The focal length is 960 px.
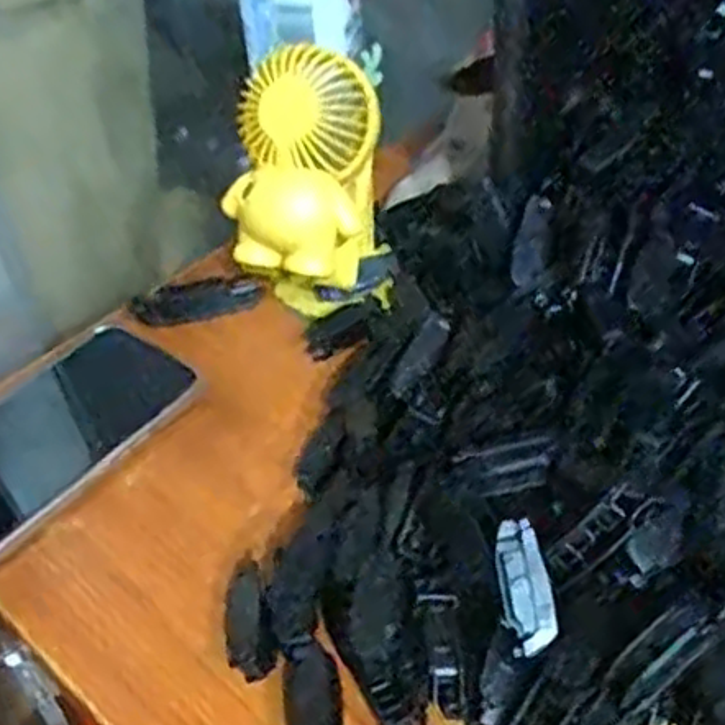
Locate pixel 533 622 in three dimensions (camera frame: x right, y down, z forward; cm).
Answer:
(6.2, 9.4, 34.1)

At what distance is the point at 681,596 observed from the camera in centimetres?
33.3

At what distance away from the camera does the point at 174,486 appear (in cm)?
46.2

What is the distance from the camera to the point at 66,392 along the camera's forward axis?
1.651ft

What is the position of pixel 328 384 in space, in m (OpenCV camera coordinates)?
(-0.018, 0.012, 0.507)

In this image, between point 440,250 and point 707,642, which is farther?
point 440,250

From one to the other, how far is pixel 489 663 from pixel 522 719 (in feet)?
0.076

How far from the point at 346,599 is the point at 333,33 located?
1.040 ft

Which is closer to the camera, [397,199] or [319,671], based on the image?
[319,671]

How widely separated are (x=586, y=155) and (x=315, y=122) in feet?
0.464

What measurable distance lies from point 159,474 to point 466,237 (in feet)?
0.673

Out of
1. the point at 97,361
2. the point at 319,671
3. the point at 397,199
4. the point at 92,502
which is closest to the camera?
the point at 319,671

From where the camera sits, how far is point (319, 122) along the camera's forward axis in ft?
1.507

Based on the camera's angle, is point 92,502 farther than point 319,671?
Yes

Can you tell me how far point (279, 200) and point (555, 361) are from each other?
157mm

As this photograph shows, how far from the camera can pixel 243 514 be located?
17.70 inches

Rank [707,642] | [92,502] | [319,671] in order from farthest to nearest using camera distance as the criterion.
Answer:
[92,502]
[319,671]
[707,642]

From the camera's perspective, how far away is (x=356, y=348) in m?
0.521

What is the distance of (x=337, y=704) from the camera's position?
0.369 m

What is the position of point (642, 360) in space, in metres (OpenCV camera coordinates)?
(0.116, -0.001, 0.398)

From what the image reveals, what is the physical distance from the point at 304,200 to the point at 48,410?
0.174m

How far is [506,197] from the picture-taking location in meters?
0.509

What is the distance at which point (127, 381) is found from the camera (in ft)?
1.660
